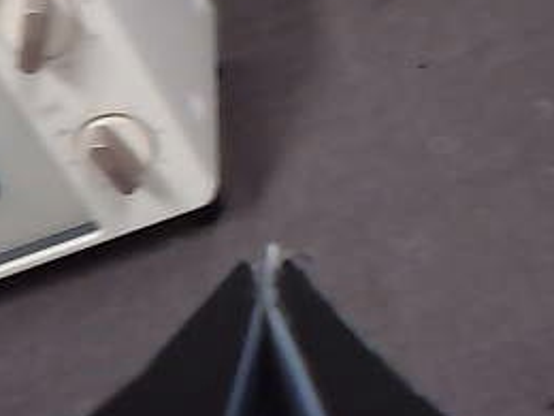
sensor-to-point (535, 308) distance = 39.9 cm
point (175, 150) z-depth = 46.3 cm
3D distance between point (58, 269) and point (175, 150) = 12.2 cm
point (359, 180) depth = 50.0 cm
